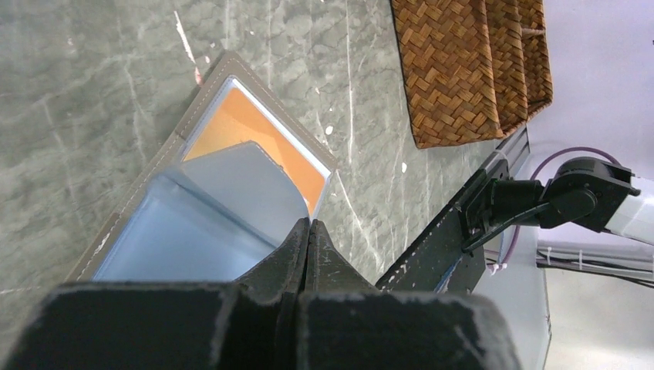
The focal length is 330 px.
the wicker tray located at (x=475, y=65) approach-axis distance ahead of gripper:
17.1 cm
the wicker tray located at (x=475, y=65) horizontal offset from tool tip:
Right 12.7 cm
